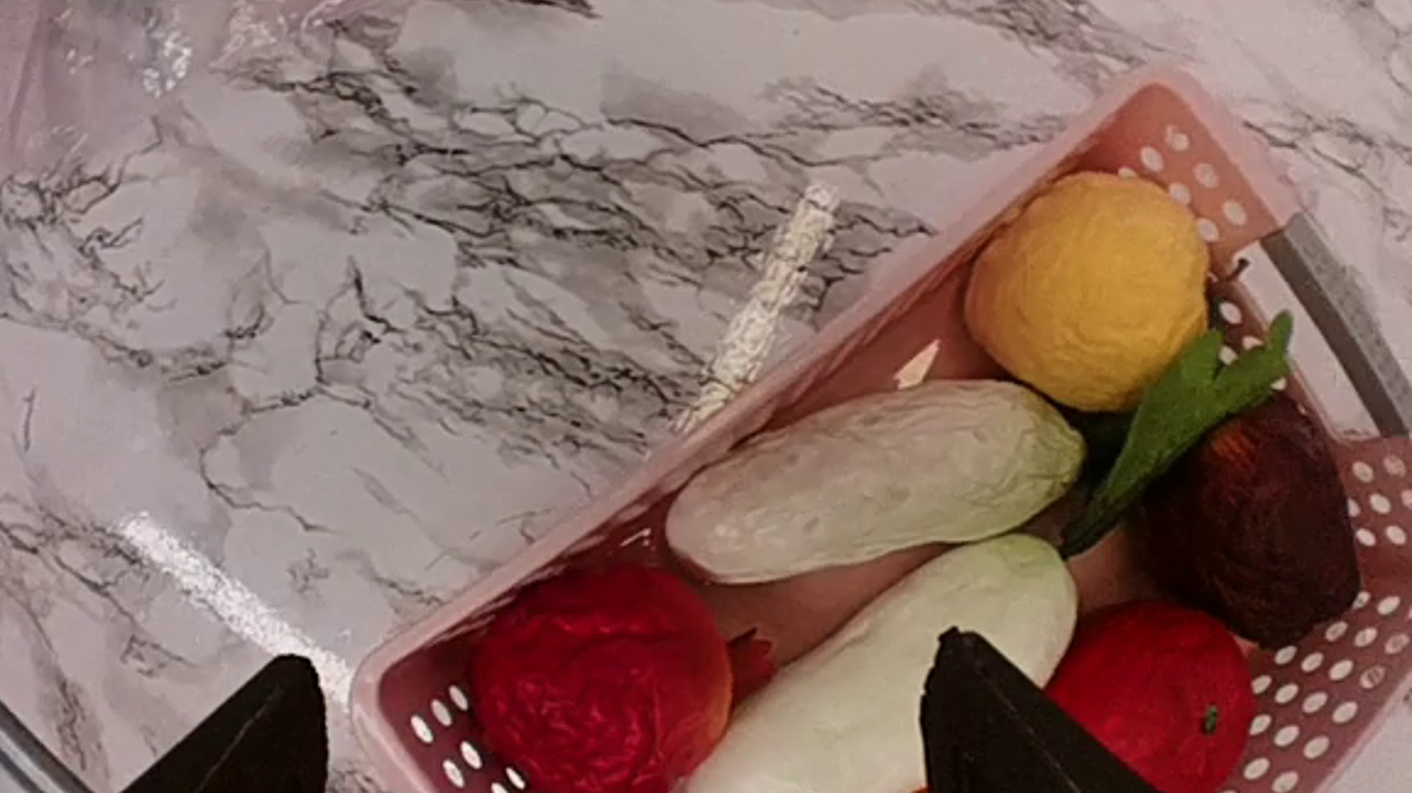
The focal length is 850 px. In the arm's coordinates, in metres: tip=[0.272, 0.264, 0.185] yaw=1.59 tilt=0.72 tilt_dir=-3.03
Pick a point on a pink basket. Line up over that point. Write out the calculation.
Pink basket: pixel (887, 356)
Where the gripper would land: (655, 594)
Error right in the image ≈ 0.078 m
Error up in the image ≈ 0.070 m
Image right, in the arm's axes = (cos(yaw), sin(yaw)) = (cos(1.59), sin(1.59)) = (-0.019, 1.000)
Image up, in the arm's axes = (-sin(yaw), cos(yaw)) = (-1.000, -0.019)
Move = error right × image right + error up × image up = 0.078 × (-0.019, 1.000) + 0.070 × (-1.000, -0.019) = (-0.071, 0.077) m
New position = tip + move = (0.272, 0.264) + (-0.071, 0.077) = (0.201, 0.341) m
Distance to move = √((-0.071)² + 0.077²) = 0.105 m
Lined up before the move (within 0.02 m)? 0.105 ≥ 0.02, so no
